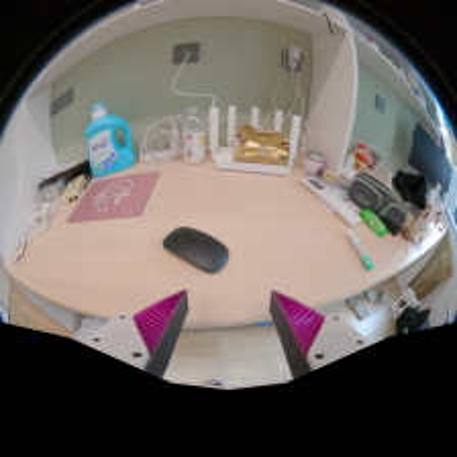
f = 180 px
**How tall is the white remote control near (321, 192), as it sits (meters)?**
around 0.021m

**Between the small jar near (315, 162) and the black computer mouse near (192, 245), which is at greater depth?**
the small jar

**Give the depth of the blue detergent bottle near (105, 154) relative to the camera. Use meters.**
around 0.454m

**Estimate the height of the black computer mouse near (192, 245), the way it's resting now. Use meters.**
around 0.021m

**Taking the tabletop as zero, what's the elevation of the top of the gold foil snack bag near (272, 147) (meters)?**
around 0.116m

